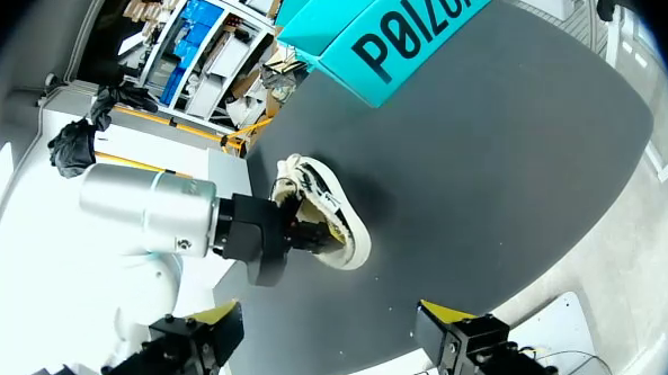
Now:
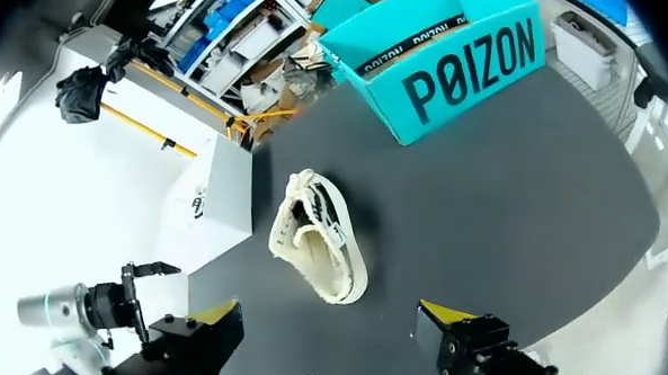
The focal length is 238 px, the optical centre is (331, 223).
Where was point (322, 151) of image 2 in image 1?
[306, 137]
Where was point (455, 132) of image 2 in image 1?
[420, 82]
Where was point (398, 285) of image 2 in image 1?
[399, 237]
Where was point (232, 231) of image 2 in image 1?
hidden
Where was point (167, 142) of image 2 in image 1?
[166, 172]
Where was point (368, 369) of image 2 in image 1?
[390, 330]
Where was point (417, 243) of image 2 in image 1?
[408, 192]
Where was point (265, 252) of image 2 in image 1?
hidden
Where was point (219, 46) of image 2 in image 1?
[194, 72]
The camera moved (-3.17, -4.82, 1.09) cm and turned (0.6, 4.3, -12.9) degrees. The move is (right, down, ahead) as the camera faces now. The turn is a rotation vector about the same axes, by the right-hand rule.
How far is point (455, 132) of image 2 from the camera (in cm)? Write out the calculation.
Same point in image 1: (420, 82)
Lens distortion: too large to triangulate
Depth by eye: about 34.1 cm
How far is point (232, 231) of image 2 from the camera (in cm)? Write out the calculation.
Same point in image 1: hidden, so can't triangulate
Depth by eye: about 52.8 cm
